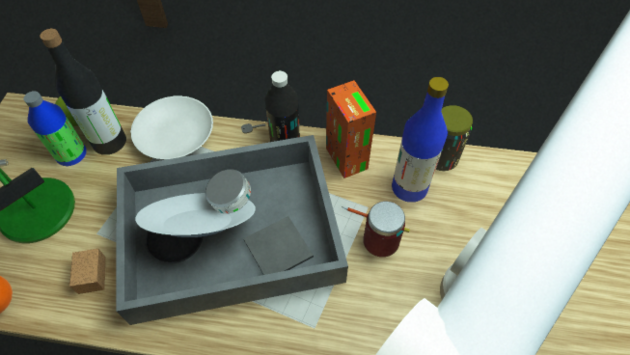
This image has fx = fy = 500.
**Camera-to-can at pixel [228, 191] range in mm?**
963 mm

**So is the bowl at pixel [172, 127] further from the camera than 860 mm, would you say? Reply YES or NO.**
YES

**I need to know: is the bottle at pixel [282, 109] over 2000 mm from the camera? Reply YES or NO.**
NO

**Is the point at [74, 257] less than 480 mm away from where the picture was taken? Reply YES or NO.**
NO

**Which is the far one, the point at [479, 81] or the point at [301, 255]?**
The point at [479, 81]

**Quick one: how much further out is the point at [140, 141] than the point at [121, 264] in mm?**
224 mm

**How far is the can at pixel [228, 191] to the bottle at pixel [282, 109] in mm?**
193 mm

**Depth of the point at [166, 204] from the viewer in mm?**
994 mm

